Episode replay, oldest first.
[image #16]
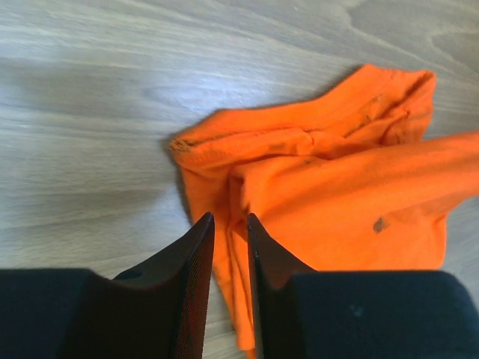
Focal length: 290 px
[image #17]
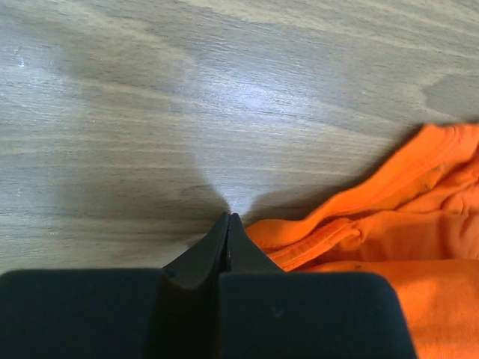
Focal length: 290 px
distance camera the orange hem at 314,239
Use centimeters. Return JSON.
{"answer_cm": 16.0}
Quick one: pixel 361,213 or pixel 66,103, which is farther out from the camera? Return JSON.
{"answer": "pixel 361,213"}
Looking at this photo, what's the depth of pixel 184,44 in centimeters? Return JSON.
{"answer_cm": 12.0}
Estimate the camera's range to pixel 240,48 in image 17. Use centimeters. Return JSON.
{"answer_cm": 12.9}
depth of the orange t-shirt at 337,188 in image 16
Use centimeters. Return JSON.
{"answer_cm": 19.3}
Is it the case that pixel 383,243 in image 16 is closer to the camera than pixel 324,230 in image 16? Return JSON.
{"answer": false}
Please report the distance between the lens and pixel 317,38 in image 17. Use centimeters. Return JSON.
{"answer_cm": 14.1}
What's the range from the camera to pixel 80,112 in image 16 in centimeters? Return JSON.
{"answer_cm": 14.3}
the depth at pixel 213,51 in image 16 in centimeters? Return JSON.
{"answer_cm": 16.7}
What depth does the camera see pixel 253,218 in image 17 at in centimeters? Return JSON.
{"answer_cm": 15.9}
